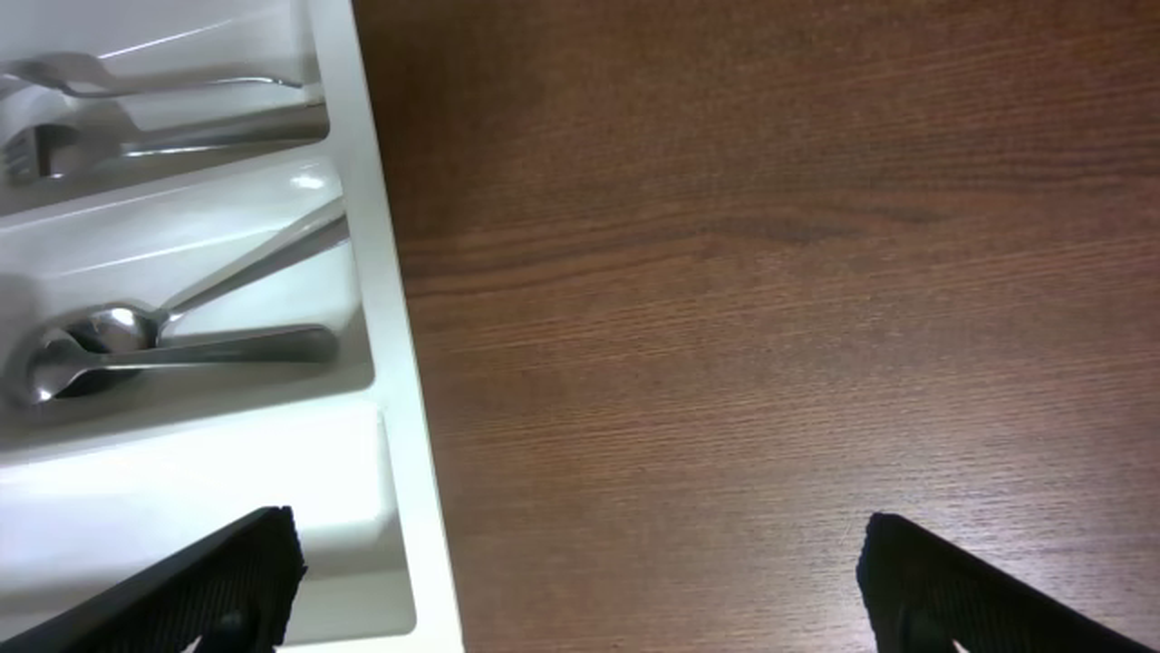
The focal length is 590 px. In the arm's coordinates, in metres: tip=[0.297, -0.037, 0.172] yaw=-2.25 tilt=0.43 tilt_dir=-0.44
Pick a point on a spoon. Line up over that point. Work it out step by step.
Spoon: at (62, 360)
Spot straight below the gripper: (619, 395)
Gap right in the picture ≈ -0.288 m
Gap up in the picture ≈ 0.013 m
Picture right, in the arm's axes = (cos(yaw), sin(yaw)) = (cos(-2.25), sin(-2.25)) = (-0.628, -0.778)
Picture up, in the arm's axes = (-sin(yaw), cos(yaw)) = (0.778, -0.628)
Move = gap right × picture right + gap up × picture up = -0.288 × (-0.628, -0.778) + 0.013 × (0.778, -0.628) = (0.191, 0.216) m
Target = tip + move = (0.297, -0.037) + (0.191, 0.216) = (0.488, 0.179) m
Length of the move = √(0.191² + 0.216²) = 0.288 m
Already lined up (within 0.02 m)? 0.288 ≥ 0.02, so no
